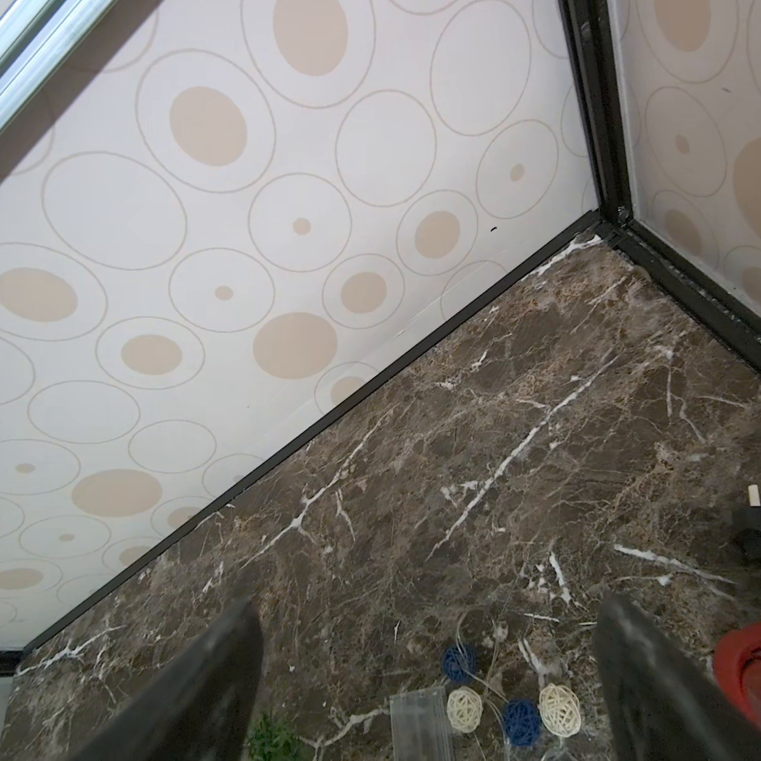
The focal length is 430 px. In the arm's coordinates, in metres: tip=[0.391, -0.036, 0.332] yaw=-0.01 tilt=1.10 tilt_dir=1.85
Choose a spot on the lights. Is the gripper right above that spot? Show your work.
Lights: pixel (507, 711)
Where the gripper would land: (628, 654)
Gap right in the picture ≈ -0.100 m
Gap up in the picture ≈ -0.037 m
Picture right, in the arm's axes = (cos(yaw), sin(yaw)) = (cos(-0.01), sin(-0.01)) = (1.000, -0.010)
Picture up, in the arm's axes = (-sin(yaw), cos(yaw)) = (0.010, 1.000)
Move = gap right × picture right + gap up × picture up = -0.100 × (1.000, -0.010) + (-0.037) × (0.010, 1.000) = (-0.100, -0.036) m
Target = tip + move = (0.391, -0.036) + (-0.100, -0.036) = (0.291, -0.072) m
Distance to move = √((-0.100)² + (-0.036)²) = 0.106 m
Lined up (within 0.02 m)? 0.106 ≥ 0.02, so no
